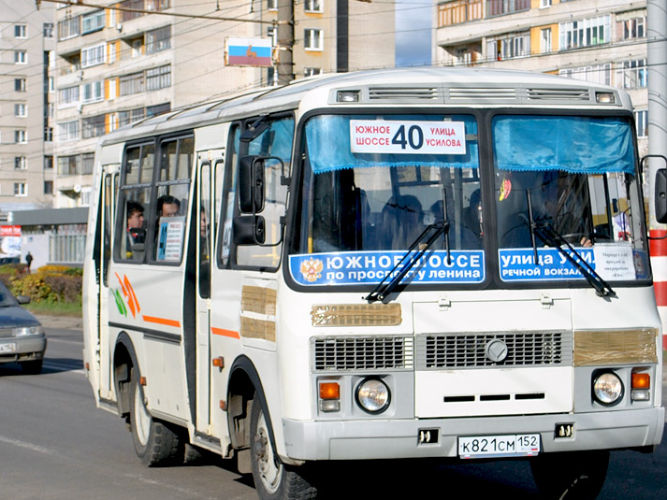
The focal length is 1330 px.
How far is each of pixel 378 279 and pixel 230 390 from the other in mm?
1756

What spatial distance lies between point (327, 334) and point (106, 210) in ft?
17.4

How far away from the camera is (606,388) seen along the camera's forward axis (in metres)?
8.11

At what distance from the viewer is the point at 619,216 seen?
27.5 feet

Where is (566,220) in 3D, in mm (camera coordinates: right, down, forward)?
(1458, -187, 8255)

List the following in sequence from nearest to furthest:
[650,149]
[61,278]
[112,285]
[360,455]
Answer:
[360,455], [112,285], [650,149], [61,278]

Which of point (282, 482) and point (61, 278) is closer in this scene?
point (282, 482)

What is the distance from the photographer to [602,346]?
8111mm

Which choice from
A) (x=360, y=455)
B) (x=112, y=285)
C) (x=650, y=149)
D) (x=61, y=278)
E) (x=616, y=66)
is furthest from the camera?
(x=616, y=66)

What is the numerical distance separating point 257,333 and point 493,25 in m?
65.6

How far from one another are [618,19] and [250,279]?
58.6 metres

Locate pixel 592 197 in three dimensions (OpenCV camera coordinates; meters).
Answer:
(1.64, -0.33, 8.34)

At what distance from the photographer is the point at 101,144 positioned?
13054 mm

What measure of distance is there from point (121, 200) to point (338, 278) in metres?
4.64

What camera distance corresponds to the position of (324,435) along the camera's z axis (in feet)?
25.5

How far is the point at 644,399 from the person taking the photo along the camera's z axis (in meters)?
8.20

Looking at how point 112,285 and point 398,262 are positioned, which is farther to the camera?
point 112,285

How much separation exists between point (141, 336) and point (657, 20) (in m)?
14.2

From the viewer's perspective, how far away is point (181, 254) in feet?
33.5

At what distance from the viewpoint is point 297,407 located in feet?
25.7

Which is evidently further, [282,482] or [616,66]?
[616,66]

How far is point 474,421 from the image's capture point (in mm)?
7878

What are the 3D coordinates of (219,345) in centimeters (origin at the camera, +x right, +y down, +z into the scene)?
(-80, 67, 939)
